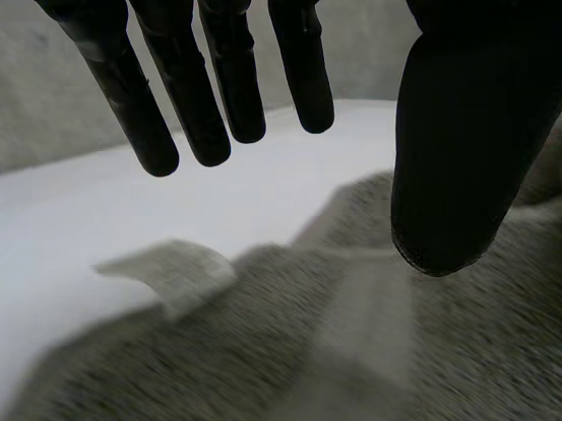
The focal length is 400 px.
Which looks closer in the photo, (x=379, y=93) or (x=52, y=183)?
(x=52, y=183)

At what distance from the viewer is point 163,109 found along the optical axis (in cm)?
63.7

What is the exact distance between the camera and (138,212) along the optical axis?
34.8cm

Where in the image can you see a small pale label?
[176,273]

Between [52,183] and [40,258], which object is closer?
[40,258]

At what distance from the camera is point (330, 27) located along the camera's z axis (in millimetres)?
880

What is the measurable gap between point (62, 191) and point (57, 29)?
0.767ft

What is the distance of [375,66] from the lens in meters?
1.035

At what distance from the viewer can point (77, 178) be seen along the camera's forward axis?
45.9 cm

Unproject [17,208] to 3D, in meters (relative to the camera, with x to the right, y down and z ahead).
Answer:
(-0.248, -0.002, 0.381)

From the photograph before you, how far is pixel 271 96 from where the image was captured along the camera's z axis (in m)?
0.800

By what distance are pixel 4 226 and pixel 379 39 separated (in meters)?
0.957

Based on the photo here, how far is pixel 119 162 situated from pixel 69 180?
0.069 meters

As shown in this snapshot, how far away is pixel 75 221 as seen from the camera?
34.0 cm

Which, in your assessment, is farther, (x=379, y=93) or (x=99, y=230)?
(x=379, y=93)

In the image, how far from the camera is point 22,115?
0.502 m

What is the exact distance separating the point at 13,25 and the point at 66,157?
0.546 ft

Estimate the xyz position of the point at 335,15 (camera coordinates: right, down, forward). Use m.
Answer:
(0.123, -0.439, 0.881)
